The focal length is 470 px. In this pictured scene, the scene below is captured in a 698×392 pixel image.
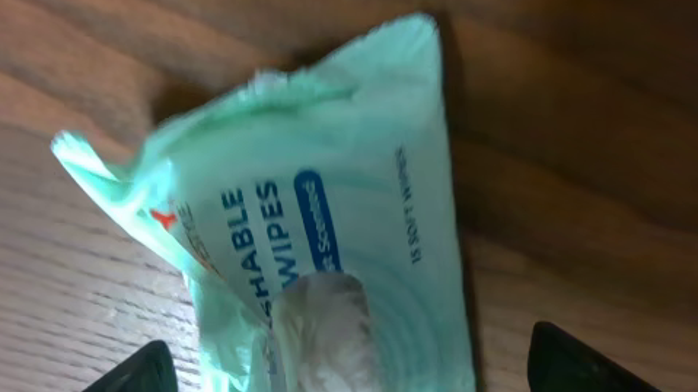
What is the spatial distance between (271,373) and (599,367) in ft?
0.20

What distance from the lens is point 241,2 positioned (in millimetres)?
108

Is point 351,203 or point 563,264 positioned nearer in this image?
point 351,203

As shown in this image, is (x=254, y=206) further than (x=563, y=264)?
No

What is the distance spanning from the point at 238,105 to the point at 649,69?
91mm

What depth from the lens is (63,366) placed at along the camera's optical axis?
123 mm

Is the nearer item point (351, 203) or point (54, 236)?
point (351, 203)

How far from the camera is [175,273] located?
0.12 metres

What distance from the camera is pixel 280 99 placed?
9.3 centimetres

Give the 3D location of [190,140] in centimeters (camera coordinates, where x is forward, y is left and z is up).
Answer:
(8.7, 2.9, 1.0)

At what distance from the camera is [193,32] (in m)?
0.11

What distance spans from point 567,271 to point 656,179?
2.9 cm

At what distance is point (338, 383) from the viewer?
9.0 cm

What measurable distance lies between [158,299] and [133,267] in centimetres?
1.0

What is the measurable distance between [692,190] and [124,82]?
13.6cm

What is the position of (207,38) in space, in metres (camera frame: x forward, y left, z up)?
(0.109, 0.033, 0.036)

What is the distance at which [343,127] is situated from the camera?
0.09 meters

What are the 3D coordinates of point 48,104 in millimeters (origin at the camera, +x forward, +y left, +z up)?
(112, 72, 22)

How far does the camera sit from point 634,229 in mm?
113

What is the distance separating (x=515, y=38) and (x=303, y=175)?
0.06 metres

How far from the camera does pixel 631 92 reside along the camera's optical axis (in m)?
0.11
